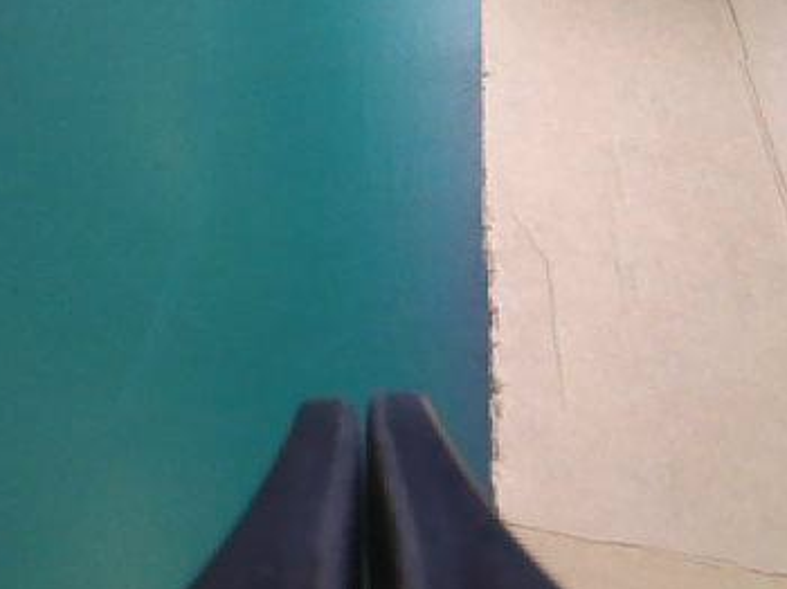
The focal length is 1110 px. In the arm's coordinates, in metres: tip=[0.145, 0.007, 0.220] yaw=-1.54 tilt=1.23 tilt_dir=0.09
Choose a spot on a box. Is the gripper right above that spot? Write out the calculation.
Box: pixel (781, 61)
Where the gripper would land: below the picture
Gap right in the picture: about 0.132 m
Gap up in the picture: about 0.259 m
Picture right, in the arm's axes = (cos(yaw), sin(yaw)) = (cos(-1.54), sin(-1.54)) = (0.031, -1.000)
Picture up, in the arm's axes = (-sin(yaw), cos(yaw)) = (1.000, 0.031)
Move = gap right * picture right + gap up * picture up = 0.132 * (0.031, -1.000) + 0.259 * (1.000, 0.031) = (0.263, -0.124) m
Target = tip + move = (0.145, 0.007) + (0.263, -0.124) = (0.408, -0.117) m
Distance to move = sqrt(0.263^2 + (-0.124)^2) = 0.291 m
Lined up (within 0.02 m)? 0.291 >= 0.02, so no
